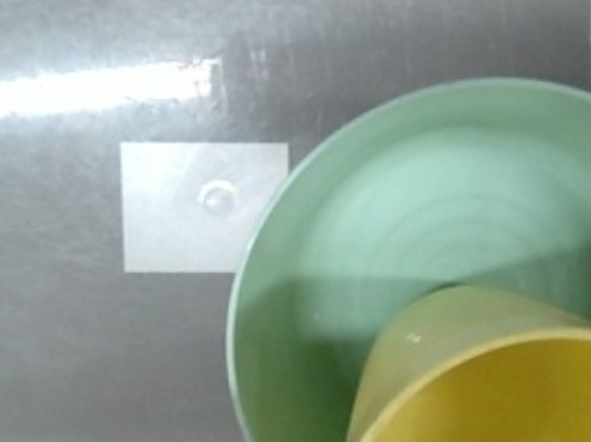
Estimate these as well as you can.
Q1. Find the distance between the small white label at x=205, y=205 and point x=84, y=383. [cm] Reply in plain English.
A1. The 3D distance between the small white label at x=205, y=205 and point x=84, y=383 comes to 6.1cm.

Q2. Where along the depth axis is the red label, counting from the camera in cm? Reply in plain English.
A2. I can't spot any red label.

Q3. Looking at this photo, what's the depth of point x=526, y=106 in cm? Reply in plain English.
A3. Point x=526, y=106 has a depth from the camera of 20.7cm.

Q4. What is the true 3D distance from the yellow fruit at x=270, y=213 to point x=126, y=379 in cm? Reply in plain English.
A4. No yellow fruit in view, so I can't say.

